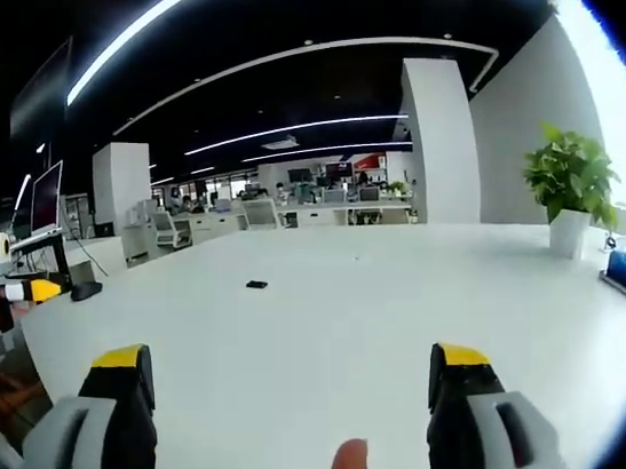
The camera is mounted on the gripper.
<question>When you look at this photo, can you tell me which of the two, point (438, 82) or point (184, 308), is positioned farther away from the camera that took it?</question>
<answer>point (438, 82)</answer>
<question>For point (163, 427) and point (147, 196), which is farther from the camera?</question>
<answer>point (147, 196)</answer>
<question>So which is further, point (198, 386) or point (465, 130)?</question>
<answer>point (465, 130)</answer>
